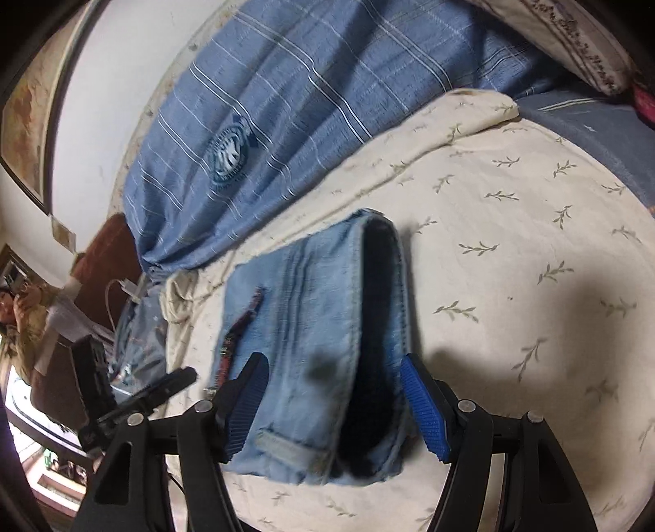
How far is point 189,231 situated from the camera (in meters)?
0.520

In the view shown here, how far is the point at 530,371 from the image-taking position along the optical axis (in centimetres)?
9.7

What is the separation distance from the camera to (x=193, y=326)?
0.527 m

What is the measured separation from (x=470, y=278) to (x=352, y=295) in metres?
0.076

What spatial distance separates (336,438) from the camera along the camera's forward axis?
0.335 feet

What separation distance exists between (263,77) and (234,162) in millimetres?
178

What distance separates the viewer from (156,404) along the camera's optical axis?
0.169 metres

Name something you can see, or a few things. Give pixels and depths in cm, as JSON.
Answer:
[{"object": "jeans", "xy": [310, 327], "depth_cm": 15.3}, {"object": "cream bedsheet", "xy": [512, 287], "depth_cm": 12.1}, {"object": "blue striped blanket", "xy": [285, 102], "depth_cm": 33.8}]

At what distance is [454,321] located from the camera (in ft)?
0.446

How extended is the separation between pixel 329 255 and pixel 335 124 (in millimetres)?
289

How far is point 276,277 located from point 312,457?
0.433 feet

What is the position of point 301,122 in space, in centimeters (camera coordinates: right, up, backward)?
(-5.0, 27.5, -34.7)

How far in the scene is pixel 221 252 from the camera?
0.571 metres

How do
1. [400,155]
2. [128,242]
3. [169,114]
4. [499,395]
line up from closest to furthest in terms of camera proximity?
[499,395]
[400,155]
[169,114]
[128,242]

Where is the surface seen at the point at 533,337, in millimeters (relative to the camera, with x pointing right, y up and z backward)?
(109, -26, -102)

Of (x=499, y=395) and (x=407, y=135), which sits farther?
(x=407, y=135)

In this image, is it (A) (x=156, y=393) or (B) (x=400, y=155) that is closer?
(A) (x=156, y=393)

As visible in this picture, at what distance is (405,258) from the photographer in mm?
182
